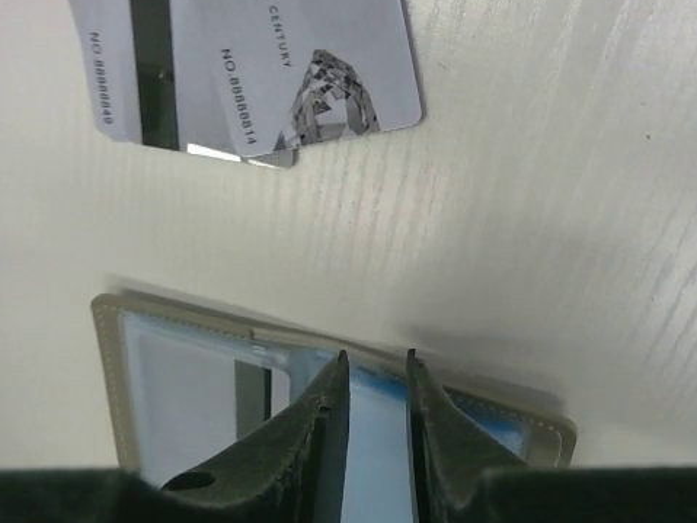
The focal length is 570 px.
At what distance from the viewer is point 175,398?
202 millimetres

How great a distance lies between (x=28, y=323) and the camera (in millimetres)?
227

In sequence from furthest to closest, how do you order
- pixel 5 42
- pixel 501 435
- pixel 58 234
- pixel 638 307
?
pixel 58 234 → pixel 5 42 → pixel 501 435 → pixel 638 307

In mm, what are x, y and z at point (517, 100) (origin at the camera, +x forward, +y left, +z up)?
(133, -40, 38)

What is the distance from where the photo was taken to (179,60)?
0.16 meters

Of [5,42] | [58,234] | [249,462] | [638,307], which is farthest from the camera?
[58,234]

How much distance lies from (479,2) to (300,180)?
6.5cm

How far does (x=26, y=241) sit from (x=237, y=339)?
0.288 feet

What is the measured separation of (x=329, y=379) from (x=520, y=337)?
0.06 meters

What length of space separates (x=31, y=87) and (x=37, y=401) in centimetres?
12.9

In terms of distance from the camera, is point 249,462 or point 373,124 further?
point 373,124

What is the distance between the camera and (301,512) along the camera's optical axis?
87 millimetres

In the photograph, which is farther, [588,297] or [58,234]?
[58,234]

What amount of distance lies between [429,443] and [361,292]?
8.2 centimetres

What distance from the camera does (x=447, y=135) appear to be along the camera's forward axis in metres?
0.14

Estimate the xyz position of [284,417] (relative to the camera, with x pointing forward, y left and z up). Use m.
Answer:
(0.103, 0.011, -0.028)

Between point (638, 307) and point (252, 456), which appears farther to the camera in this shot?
point (638, 307)

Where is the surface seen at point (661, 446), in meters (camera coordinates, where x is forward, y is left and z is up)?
(0.147, -0.086, -0.051)

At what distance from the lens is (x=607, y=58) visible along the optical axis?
123 mm

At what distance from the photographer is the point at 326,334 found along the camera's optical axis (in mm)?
176

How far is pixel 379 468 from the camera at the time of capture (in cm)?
17.3

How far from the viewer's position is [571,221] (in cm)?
13.7

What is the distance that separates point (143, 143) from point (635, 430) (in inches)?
6.45
